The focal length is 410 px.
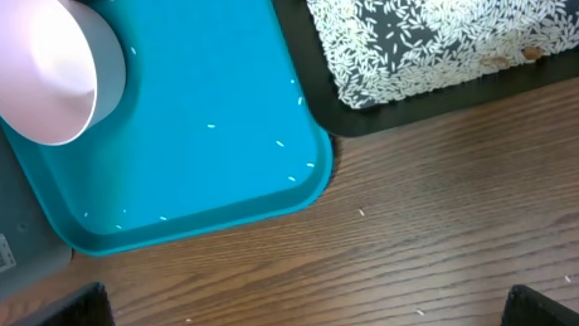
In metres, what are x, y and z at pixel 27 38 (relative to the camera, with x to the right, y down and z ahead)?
(-0.220, -0.104, 0.346)

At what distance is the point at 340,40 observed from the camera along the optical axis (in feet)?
0.890

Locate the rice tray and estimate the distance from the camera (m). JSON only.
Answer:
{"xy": [447, 102], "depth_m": 0.251}

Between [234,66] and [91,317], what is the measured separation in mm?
238

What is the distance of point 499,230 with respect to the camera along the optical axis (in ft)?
0.914

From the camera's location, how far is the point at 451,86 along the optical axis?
0.256 m

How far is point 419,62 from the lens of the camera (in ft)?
0.848

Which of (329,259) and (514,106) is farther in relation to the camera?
(329,259)

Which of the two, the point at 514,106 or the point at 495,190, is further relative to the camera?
the point at 495,190

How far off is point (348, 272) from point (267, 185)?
3.79 inches

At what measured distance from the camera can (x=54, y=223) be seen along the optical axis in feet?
1.332

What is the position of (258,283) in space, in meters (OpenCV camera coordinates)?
(-0.027, 0.108, 0.367)

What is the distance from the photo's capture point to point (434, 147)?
0.904 feet

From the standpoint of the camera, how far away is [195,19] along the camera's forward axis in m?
0.301

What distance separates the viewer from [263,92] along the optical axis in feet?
0.992

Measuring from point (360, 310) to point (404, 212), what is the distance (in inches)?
3.89

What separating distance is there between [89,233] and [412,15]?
357 mm

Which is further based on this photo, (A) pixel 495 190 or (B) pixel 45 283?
(B) pixel 45 283
